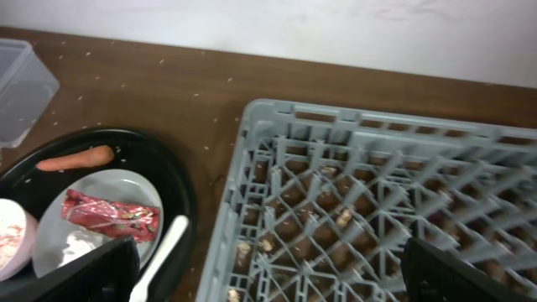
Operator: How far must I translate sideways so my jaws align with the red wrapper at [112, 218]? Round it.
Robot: It's 9 inches left.
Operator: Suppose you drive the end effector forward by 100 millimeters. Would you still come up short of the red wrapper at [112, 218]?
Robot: Yes.
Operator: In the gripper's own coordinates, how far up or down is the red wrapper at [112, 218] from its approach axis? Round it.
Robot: Go 7 inches down.
